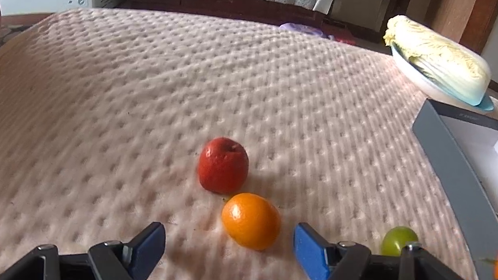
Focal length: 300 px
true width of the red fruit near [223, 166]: 0.032 metres
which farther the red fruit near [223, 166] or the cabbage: the cabbage
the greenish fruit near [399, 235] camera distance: 0.163 metres
